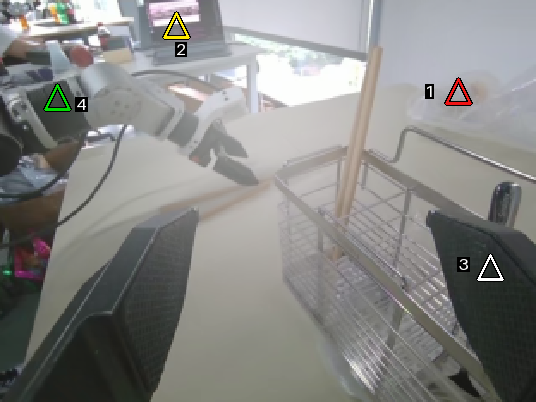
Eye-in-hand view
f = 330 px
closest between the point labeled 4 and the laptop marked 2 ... The point labeled 4
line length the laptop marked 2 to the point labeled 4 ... 1.067 m
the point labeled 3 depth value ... 0.072 m
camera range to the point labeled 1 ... 0.629 m
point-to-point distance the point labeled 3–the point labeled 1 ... 0.682 m
